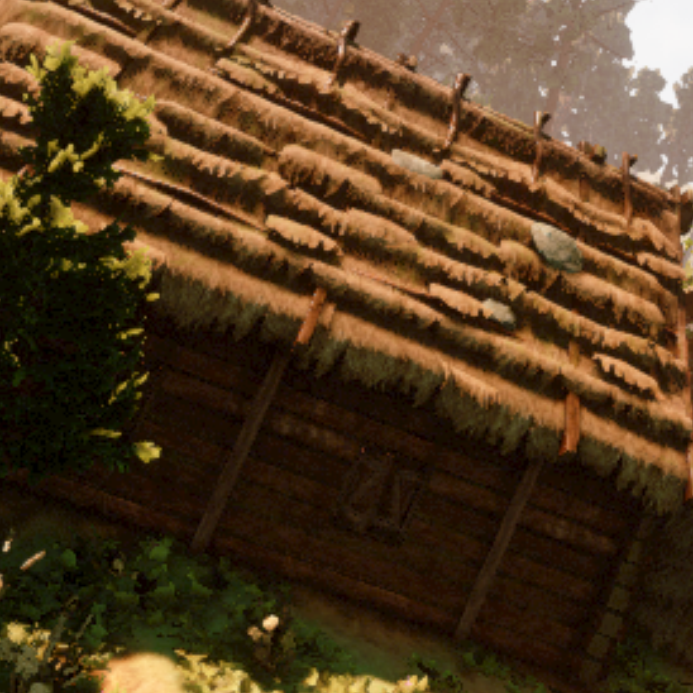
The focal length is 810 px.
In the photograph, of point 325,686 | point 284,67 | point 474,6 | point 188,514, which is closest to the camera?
point 325,686

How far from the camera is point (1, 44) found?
11768 mm

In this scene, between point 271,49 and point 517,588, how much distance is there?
377 inches

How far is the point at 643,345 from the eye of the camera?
12736 millimetres

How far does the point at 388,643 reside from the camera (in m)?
11.7

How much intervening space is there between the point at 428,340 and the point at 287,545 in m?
3.46

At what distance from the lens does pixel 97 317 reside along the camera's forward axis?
928cm

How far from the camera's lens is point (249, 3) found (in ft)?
45.1

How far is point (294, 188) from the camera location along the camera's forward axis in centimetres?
1234

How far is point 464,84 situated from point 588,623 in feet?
30.8

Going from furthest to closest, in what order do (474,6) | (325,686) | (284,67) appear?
(474,6)
(284,67)
(325,686)

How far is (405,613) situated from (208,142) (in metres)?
7.47

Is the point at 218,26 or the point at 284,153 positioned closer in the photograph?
the point at 284,153

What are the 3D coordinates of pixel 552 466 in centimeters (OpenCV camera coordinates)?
(310, 170, 1210)

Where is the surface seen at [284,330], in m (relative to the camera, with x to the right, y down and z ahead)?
(-0.77, -0.30, 11.12)

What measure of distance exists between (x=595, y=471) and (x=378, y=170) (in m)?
5.77

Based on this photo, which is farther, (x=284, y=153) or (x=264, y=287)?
(x=284, y=153)

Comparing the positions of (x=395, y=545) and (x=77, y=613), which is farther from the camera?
(x=395, y=545)

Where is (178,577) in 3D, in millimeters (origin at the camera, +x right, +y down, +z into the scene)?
(-2076, 2870, 11565)

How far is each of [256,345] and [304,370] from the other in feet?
2.46

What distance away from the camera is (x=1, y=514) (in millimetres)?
11601

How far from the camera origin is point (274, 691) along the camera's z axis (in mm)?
10356

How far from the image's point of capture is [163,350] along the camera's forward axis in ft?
37.7
